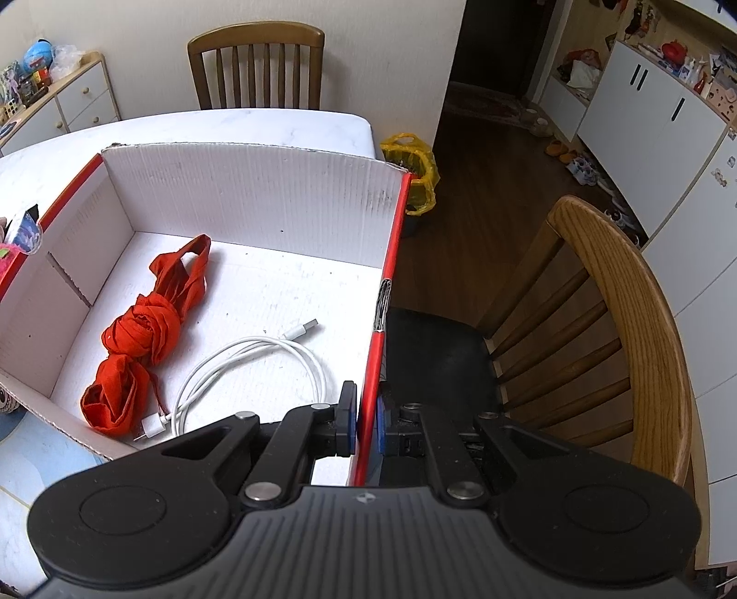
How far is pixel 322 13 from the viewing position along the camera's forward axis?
762mm

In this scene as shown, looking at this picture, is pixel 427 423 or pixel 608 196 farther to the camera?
pixel 608 196

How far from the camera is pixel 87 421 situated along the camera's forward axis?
0.17 metres

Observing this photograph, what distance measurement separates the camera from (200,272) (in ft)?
0.86

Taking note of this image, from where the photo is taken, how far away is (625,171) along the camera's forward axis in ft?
4.71

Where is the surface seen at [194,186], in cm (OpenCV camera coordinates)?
(-14.3, -9.6, 24.0)

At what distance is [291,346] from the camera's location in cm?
24.5

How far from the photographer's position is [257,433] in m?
0.08

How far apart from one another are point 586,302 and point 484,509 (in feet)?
4.76

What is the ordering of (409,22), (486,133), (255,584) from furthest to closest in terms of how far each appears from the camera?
1. (486,133)
2. (409,22)
3. (255,584)

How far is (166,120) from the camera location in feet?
1.39

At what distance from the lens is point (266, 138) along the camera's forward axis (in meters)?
0.40

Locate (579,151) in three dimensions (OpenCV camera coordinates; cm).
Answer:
(143.3, -105.6, 187.2)

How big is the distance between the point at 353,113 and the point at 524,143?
1449 mm

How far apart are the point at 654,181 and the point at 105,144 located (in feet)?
6.81

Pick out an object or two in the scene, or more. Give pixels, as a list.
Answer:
- dark-seated wooden chair [613,323]

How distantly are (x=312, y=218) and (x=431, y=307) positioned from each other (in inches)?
38.27
